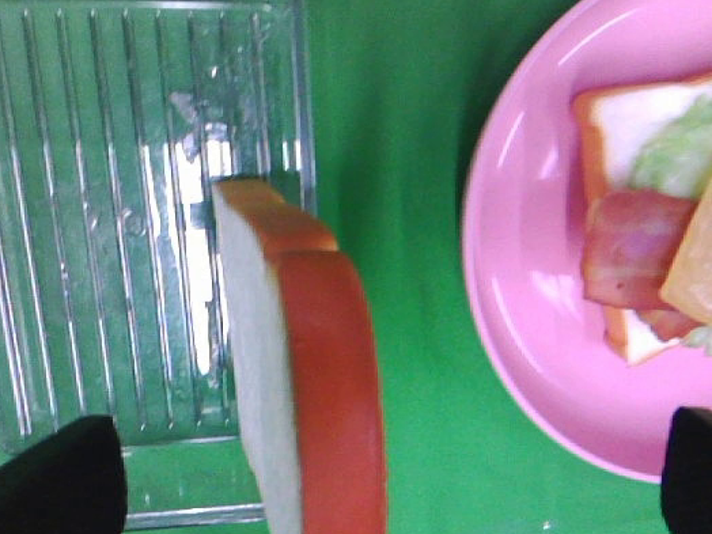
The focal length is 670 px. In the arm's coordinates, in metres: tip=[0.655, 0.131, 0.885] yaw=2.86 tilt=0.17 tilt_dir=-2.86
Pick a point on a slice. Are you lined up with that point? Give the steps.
Slice: pixel (298, 315)
Spot straight below the gripper: (377, 405)
Offset right in the image ≈ -0.017 m
Offset up in the image ≈ 0.018 m
Image right, in the arm's axes = (cos(yaw), sin(yaw)) = (cos(2.86), sin(2.86)) = (-0.961, 0.278)
Image up, in the arm's axes = (-sin(yaw), cos(yaw)) = (-0.278, -0.961)
Move = offset right × image right + offset up × image up = -0.017 × (-0.961, 0.278) + 0.018 × (-0.278, -0.961) = (0.011, -0.022) m
Target = tip + move = (0.655, 0.131) + (0.011, -0.022) = (0.666, 0.109) m
Length of the move = √(0.011² + (-0.022)²) = 0.025 m
Lined up (within 0.02 m)? 0.025 ≥ 0.02, so no
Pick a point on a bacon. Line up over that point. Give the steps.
Bacon: pixel (636, 227)
Spot straight below the gripper: (377, 405)
Offset right in the image ≈ 0.110 m
Offset up in the image ≈ 0.017 m
Image right, in the arm's axes = (cos(yaw), sin(yaw)) = (cos(2.86), sin(2.86)) = (-0.961, 0.278)
Image up, in the arm's axes = (-sin(yaw), cos(yaw)) = (-0.278, -0.961)
Move = offset right × image right + offset up × image up = 0.110 × (-0.961, 0.278) + 0.017 × (-0.278, -0.961) = (-0.110, 0.014) m
Target = tip + move = (0.655, 0.131) + (-0.110, 0.014) = (0.545, 0.145) m
Length of the move = √((-0.110)² + 0.014²) = 0.111 m
Lined up before moving (within 0.02 m)? 0.111 ≥ 0.02, so no
